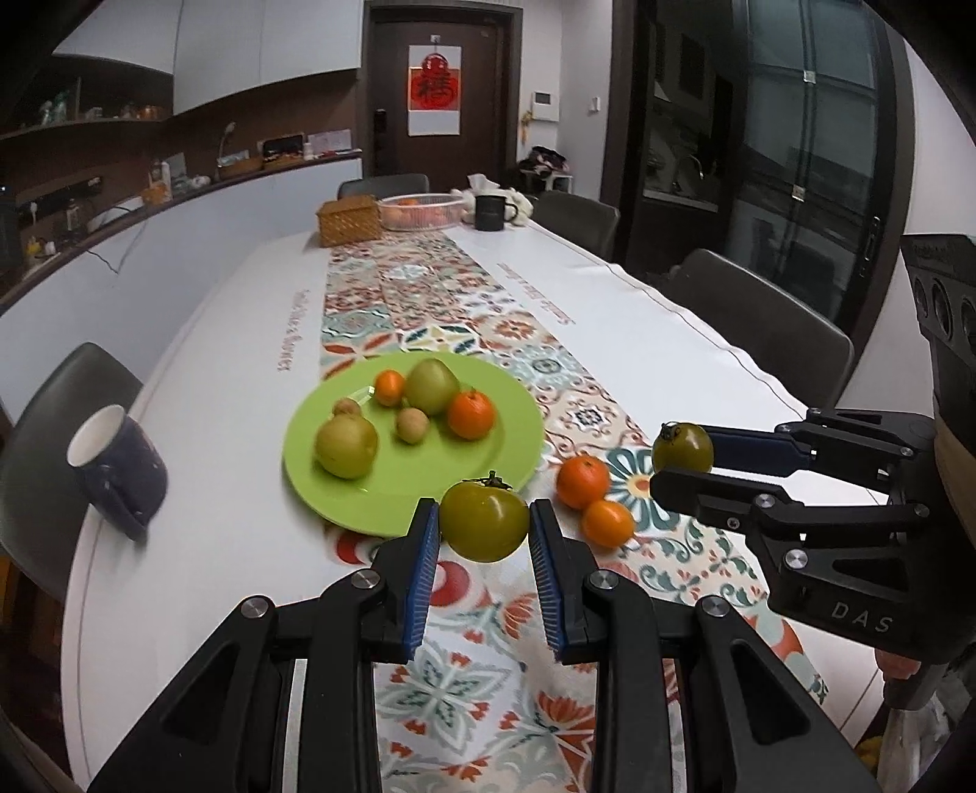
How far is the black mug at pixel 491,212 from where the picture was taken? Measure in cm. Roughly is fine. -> 89
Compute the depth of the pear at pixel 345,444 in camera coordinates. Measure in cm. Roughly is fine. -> 25
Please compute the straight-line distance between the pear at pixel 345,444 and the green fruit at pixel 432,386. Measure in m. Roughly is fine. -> 0.09
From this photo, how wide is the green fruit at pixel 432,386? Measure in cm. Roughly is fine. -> 4
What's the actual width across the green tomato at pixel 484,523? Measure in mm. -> 27
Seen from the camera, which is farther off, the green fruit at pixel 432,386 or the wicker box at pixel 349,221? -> wicker box
